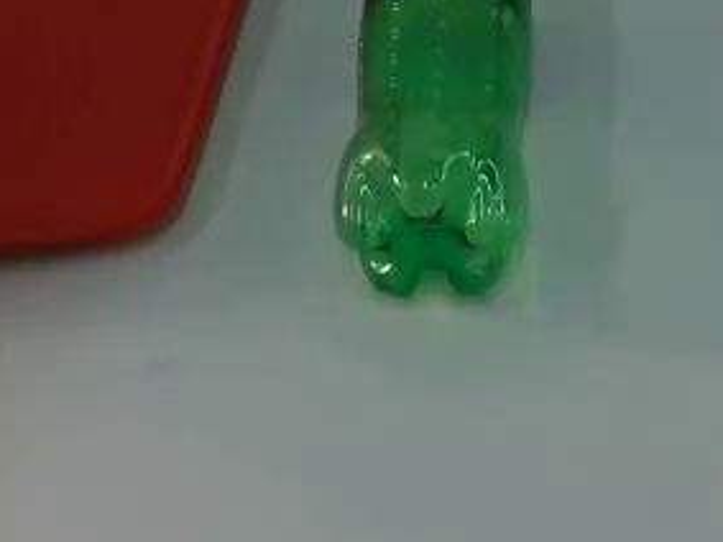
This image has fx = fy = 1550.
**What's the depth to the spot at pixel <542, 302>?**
50.5 cm.

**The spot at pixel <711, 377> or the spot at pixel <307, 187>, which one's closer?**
The spot at pixel <711, 377>.

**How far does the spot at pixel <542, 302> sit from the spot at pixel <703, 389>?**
6.2 cm.

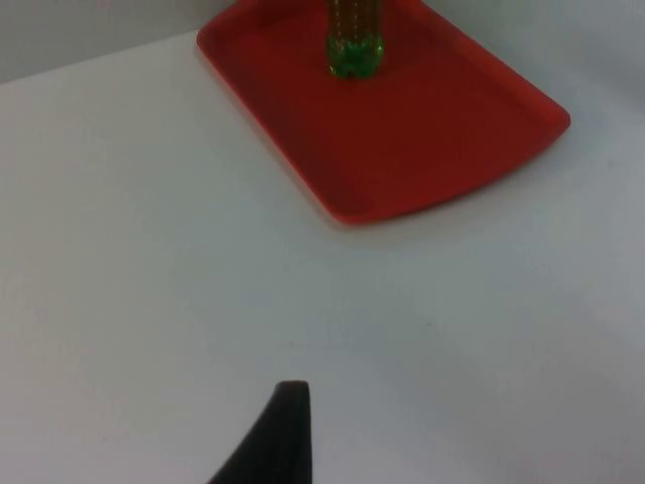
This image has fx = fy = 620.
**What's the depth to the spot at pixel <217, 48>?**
69.0 cm.

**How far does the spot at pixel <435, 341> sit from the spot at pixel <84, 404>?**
25.1 cm.

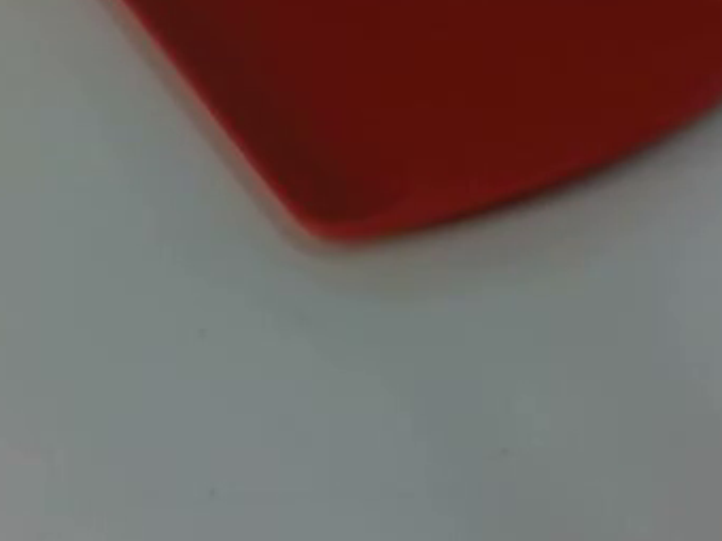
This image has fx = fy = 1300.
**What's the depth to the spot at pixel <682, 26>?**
61.2 cm.

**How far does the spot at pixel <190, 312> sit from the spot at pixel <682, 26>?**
27.1 cm.

